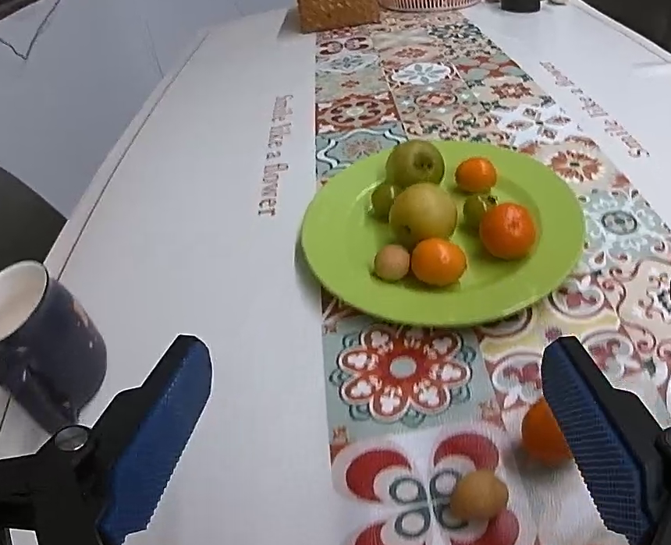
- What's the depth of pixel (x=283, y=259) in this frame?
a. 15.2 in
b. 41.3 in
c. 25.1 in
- a. 15.2 in
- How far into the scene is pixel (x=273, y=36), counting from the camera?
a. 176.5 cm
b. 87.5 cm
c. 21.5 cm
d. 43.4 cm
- b. 87.5 cm
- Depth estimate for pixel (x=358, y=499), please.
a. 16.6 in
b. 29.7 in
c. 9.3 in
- c. 9.3 in
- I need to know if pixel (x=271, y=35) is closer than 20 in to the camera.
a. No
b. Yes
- a. No
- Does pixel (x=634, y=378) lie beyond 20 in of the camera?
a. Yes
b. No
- b. No
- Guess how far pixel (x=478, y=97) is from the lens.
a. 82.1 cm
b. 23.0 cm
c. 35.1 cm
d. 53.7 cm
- d. 53.7 cm
